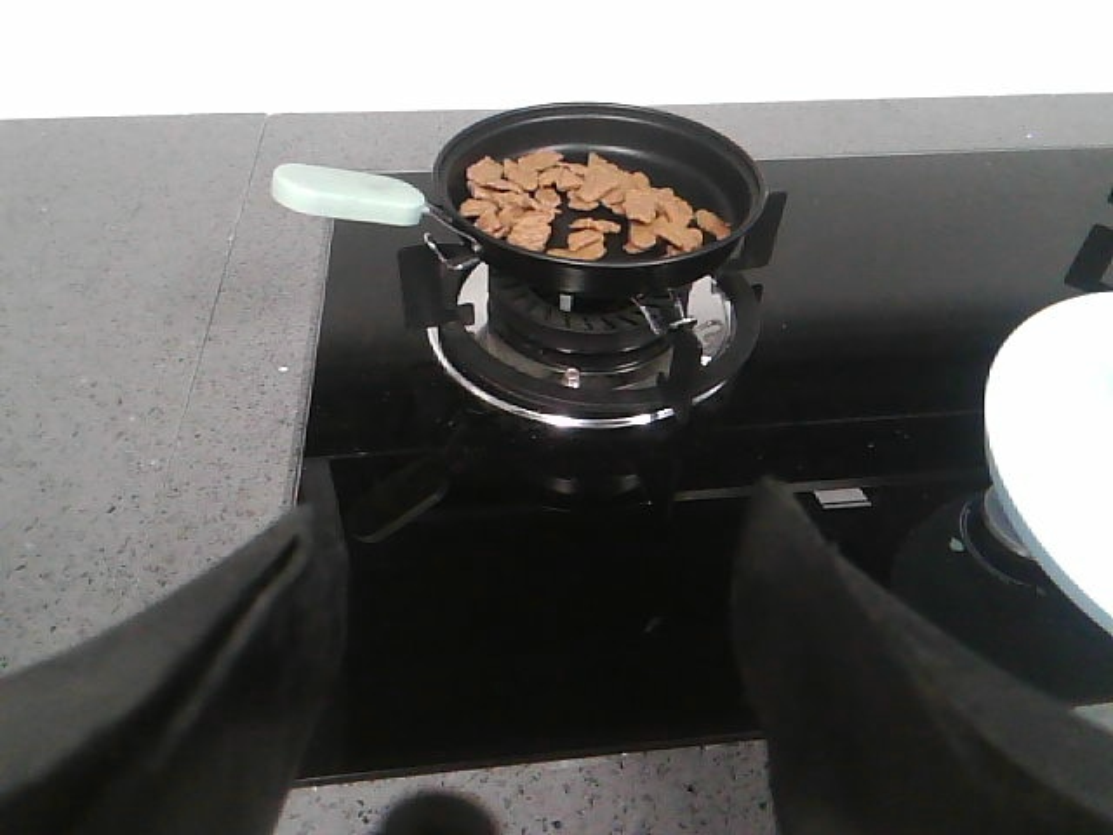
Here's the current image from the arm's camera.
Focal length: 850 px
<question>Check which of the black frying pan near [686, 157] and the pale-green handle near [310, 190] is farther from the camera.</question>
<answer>The black frying pan</answer>
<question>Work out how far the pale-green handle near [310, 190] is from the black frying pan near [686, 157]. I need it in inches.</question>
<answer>About 8.3 inches</answer>
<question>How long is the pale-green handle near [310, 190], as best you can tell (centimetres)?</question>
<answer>About 6.1 centimetres</answer>
